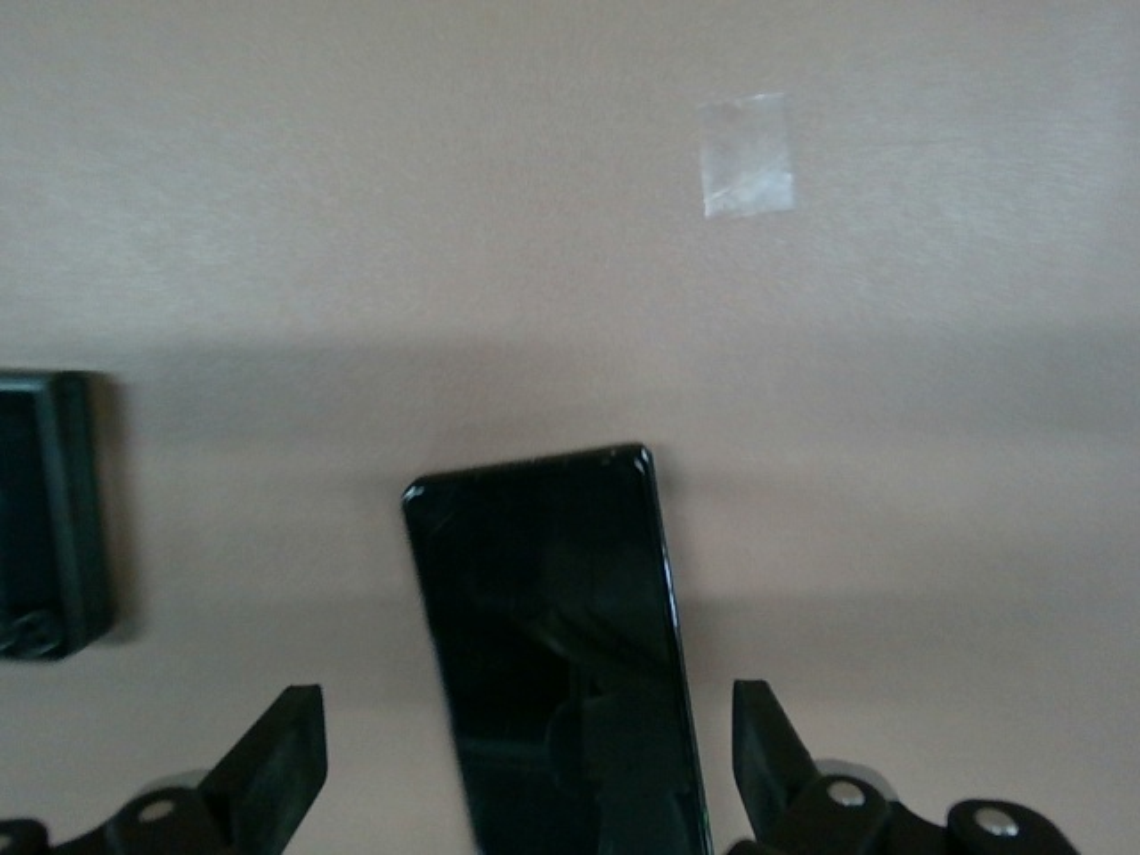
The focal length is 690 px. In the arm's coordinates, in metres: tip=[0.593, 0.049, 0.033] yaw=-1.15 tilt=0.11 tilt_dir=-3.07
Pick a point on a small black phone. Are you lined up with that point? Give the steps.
Small black phone: pixel (540, 553)
Spot straight below the gripper: (543, 634)
Error right in the image ≈ 0.000 m
Error up in the image ≈ 0.024 m
Image right, in the arm's axes = (cos(yaw), sin(yaw)) = (cos(-1.15), sin(-1.15)) = (0.408, -0.913)
Image up, in the arm's axes = (-sin(yaw), cos(yaw)) = (0.913, 0.408)
Move = error right × image right + error up × image up = 0.000 × (0.408, -0.913) + 0.024 × (0.913, 0.408) = (0.022, 0.010) m
New position = tip + move = (0.593, 0.049) + (0.022, 0.010) = (0.615, 0.059) m
Distance to move = √(0.022² + 0.010²) = 0.024 m
Lined up (within 0.02 m)? 0.024 ≥ 0.02, so no
